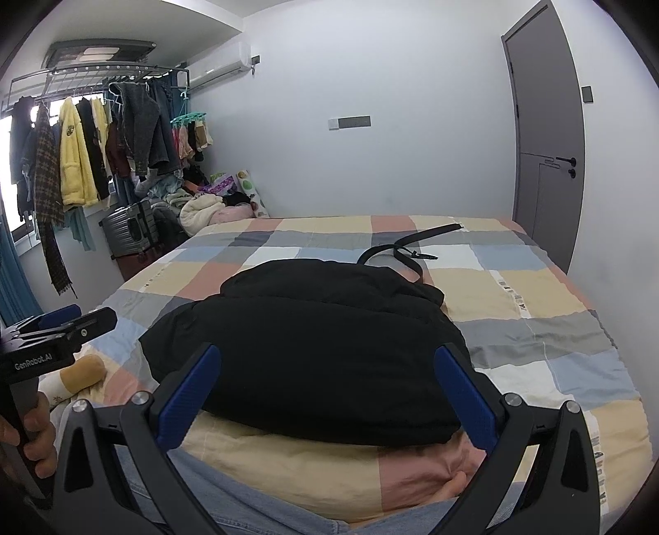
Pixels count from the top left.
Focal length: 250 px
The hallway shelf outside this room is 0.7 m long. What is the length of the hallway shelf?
0.7 m

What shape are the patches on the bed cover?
The patches are rectangular.

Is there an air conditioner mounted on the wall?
Yes, there is an air conditioner high on the wall.

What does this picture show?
A hand-held gripper with blue pads faces a black fabric item on a bed with a patchwork-patterned cover, with clothes hanging on a rack and a grey door in the background.

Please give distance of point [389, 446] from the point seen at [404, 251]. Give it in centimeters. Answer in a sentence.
The segment joining point [389, 446] and the point seen at [404, 251] has a length of 64.2 centimetres.

